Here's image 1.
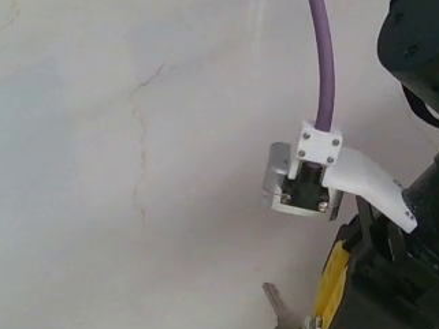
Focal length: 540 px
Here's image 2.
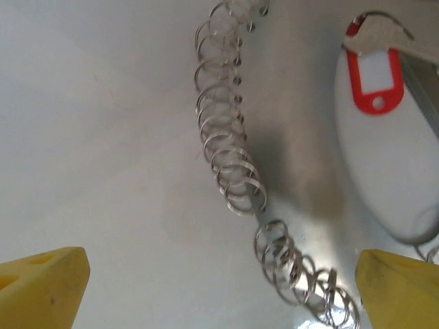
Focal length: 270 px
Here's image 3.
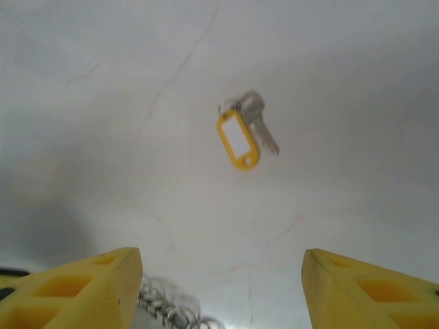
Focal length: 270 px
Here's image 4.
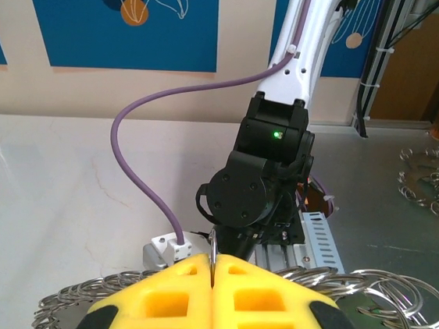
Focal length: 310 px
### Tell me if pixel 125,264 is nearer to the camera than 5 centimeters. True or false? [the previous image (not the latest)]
False.

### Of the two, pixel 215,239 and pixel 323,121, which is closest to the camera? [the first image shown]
pixel 323,121

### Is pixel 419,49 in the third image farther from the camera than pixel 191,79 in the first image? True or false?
False.

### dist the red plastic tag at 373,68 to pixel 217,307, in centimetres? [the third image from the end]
14.9

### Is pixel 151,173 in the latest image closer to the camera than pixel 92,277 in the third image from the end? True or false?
False.

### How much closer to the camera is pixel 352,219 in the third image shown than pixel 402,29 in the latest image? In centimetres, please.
50.2

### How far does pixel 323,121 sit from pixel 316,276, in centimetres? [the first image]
16.6

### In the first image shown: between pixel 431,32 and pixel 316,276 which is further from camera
pixel 316,276

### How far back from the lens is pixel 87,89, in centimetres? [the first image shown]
51.7

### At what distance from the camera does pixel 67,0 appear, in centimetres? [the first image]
63.6

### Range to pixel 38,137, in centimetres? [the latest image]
71.8

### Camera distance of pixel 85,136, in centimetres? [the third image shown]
30.3

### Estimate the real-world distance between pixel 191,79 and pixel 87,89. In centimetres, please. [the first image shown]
9.5

